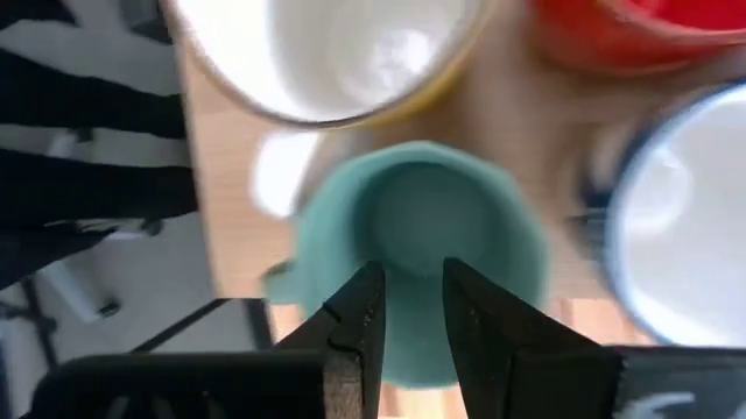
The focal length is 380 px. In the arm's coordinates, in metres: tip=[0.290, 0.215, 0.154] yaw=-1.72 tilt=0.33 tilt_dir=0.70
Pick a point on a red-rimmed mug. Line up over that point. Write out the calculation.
Red-rimmed mug: at (618, 36)
Where the gripper would land: (440, 229)
Gap right in the picture ≈ 0.054 m
Gap up in the picture ≈ 0.068 m
Picture right, in the arm's axes = (cos(yaw), sin(yaw)) = (cos(-1.72), sin(-1.72)) = (-0.149, -0.989)
Picture up, in the arm's axes = (-sin(yaw), cos(yaw)) = (0.989, -0.149)
Move = gap right * picture right + gap up * picture up = 0.054 * (-0.149, -0.989) + 0.068 * (0.989, -0.149) = (0.059, -0.064) m
New position = tip + move = (0.290, 0.215) + (0.059, -0.064) = (0.349, 0.151) m
Length of the move = sqrt(0.059^2 + (-0.064)^2) = 0.087 m
Lined up before the move (within 0.02 m)? 0.087 >= 0.02, so no
